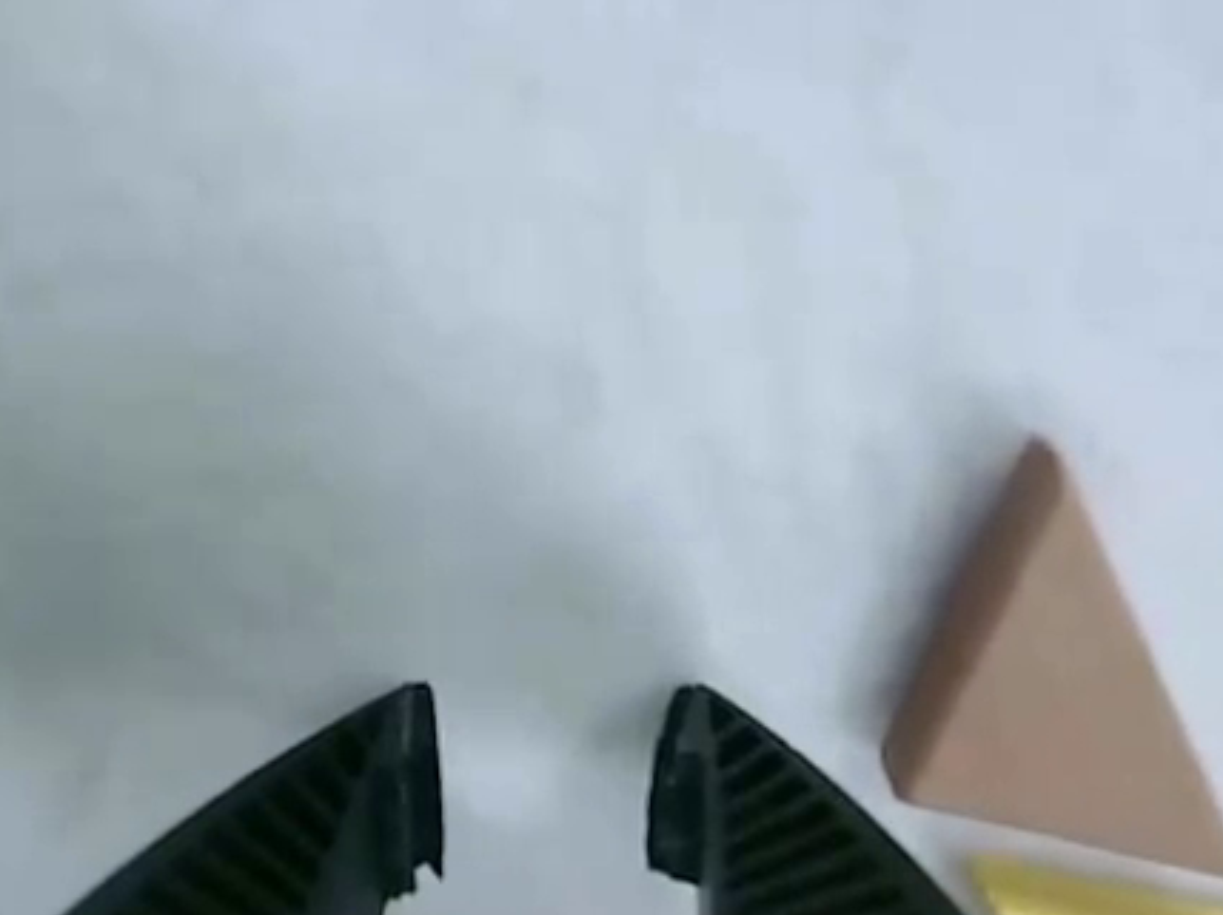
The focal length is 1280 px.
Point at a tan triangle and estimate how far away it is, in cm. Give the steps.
Location: (1041, 671)
Opposite edges: (884, 773), (1150, 655)
Size in the image = sqrt((1150 - 884)^2 + (773 - 655)^2) = 291 px
Physical size ≈ 2.5 cm
Distance = focal length * physical size / size in the image = 1280 * 2.5 / 291 = 11.0 cm
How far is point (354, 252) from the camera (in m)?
0.10
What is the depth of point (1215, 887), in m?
0.13
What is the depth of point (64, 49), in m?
0.10
